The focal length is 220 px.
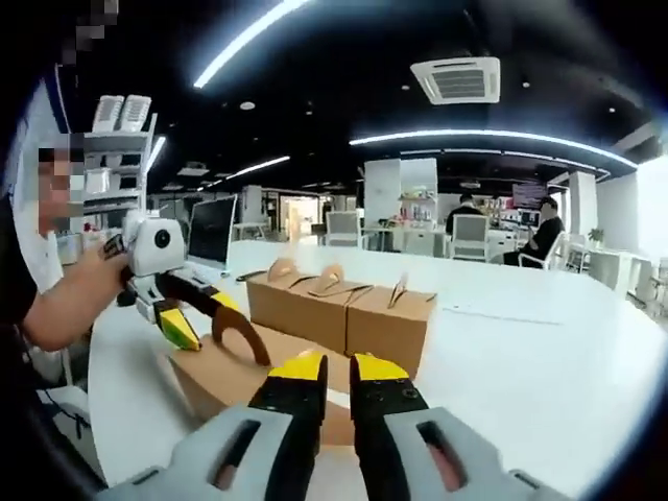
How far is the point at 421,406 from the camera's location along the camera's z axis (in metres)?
0.059

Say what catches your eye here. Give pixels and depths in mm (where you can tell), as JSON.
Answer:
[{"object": "tabletop", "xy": [522, 354]}, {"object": "paper box", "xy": [246, 380], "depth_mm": 120}]

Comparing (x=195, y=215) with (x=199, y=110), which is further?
(x=199, y=110)

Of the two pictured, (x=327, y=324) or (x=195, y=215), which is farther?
(x=195, y=215)

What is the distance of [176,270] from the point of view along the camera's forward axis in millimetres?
227

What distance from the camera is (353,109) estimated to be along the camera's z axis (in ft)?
9.114

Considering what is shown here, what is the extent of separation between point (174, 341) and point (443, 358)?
1.047 feet

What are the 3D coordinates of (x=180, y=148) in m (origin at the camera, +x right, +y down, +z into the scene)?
(-3.228, -2.127, 3.307)

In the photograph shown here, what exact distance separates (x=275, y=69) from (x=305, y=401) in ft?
9.244

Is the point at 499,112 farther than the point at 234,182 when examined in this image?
No

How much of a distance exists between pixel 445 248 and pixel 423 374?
2880 millimetres

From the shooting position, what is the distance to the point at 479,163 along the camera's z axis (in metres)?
4.321

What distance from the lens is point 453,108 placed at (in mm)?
2298

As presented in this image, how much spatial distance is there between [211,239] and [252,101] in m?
2.810

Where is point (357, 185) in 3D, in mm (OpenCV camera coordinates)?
(480, -1590, 5066)

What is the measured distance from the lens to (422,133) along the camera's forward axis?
10.478 ft

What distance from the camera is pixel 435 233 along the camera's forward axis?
2860 mm

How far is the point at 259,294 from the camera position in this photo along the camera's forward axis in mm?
336
